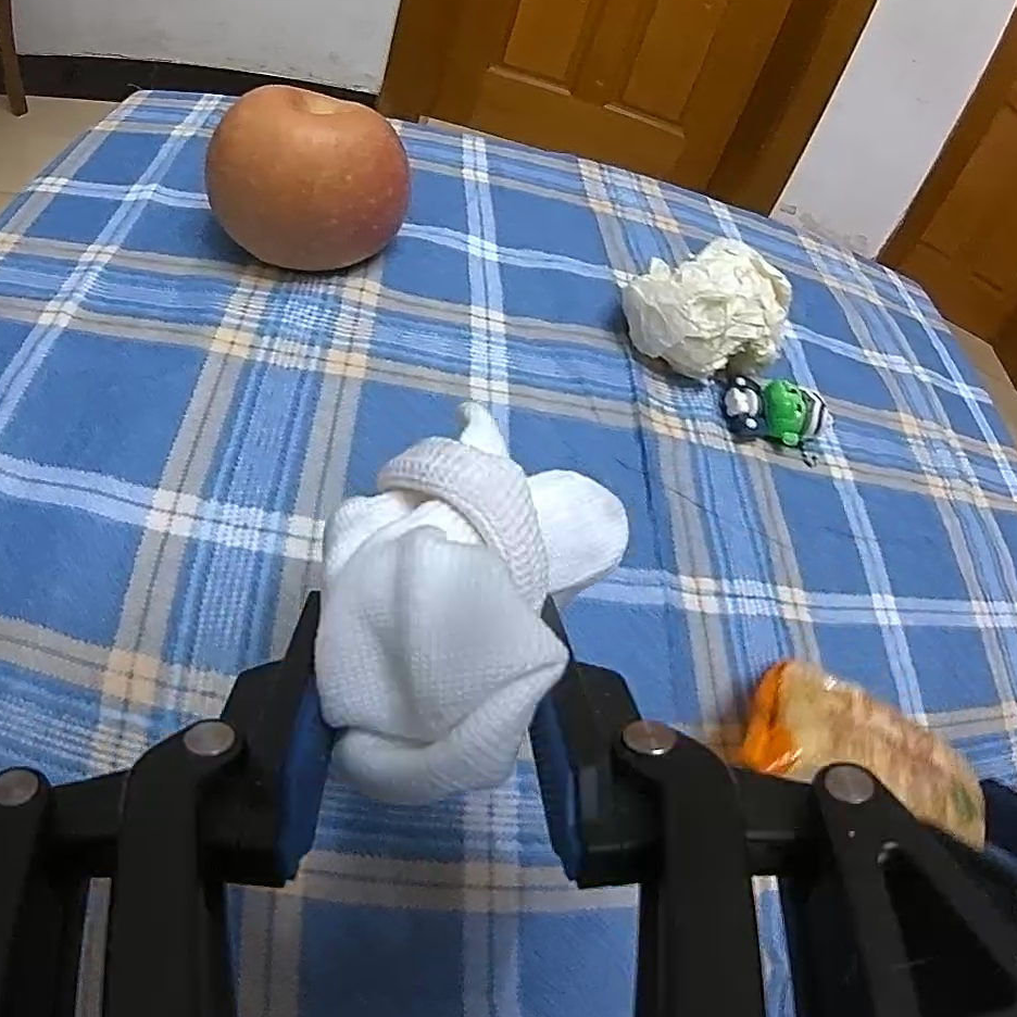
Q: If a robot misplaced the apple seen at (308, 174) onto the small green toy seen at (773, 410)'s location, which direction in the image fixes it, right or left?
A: left
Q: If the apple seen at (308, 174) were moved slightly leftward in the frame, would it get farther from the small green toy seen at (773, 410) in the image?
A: yes
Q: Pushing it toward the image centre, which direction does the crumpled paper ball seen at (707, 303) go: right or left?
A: left
